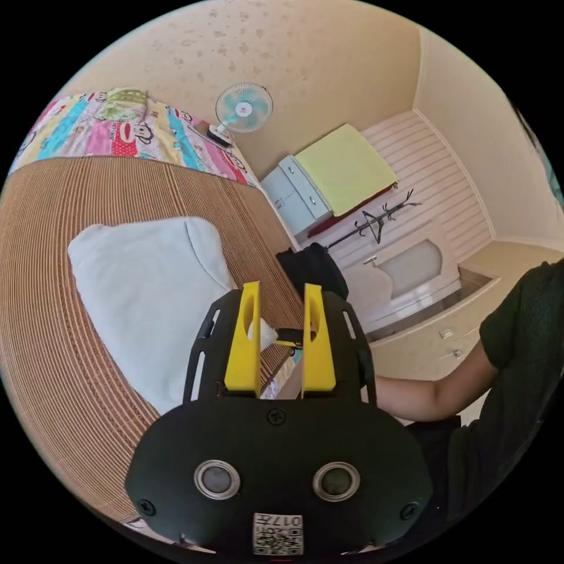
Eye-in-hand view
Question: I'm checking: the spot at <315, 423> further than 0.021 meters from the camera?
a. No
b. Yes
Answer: b

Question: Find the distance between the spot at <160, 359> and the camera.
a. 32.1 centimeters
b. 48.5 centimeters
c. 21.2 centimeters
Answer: c

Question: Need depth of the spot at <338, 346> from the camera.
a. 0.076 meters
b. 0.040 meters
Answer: a

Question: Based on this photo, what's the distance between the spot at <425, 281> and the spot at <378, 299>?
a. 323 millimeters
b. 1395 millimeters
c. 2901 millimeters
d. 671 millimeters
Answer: d

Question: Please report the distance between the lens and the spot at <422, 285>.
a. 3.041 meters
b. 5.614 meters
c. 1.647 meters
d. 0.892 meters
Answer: c

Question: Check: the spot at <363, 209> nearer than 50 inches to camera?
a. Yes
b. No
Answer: b

